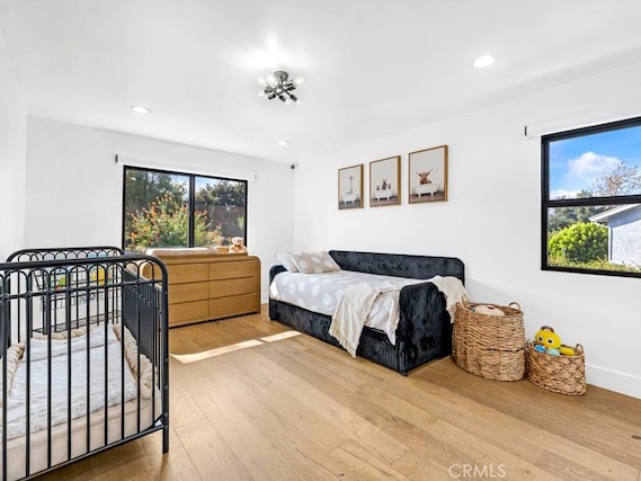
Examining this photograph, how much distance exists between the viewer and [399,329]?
255cm

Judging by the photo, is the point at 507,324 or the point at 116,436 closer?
the point at 116,436

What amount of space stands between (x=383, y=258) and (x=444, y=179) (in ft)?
3.76

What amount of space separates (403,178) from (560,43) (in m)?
1.88

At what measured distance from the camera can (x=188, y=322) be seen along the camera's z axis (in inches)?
146

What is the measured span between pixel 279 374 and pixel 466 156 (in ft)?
8.72

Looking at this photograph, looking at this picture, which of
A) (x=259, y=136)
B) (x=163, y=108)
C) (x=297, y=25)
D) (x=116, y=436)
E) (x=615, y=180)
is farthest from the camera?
(x=259, y=136)

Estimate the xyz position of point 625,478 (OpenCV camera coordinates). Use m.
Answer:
(1.38, 1.08, 1.49)

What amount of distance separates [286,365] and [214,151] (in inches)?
124

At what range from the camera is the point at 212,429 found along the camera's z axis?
178cm

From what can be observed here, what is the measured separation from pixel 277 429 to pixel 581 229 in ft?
8.72

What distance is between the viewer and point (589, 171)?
2518 millimetres

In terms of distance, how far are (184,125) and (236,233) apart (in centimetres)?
178

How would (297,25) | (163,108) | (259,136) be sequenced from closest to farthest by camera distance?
(297,25)
(163,108)
(259,136)

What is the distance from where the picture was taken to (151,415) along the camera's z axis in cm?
156

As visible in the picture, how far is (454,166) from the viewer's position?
3272mm

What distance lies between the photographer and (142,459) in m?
1.53

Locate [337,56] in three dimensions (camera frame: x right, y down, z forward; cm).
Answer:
(11, -123, 215)

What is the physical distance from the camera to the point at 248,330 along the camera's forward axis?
3.57 meters

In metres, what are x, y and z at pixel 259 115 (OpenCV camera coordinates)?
(-0.61, -1.24, 3.16)

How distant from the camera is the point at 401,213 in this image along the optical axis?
12.4 ft

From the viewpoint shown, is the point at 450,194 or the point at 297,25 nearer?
the point at 297,25

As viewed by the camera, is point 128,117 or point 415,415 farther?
point 128,117
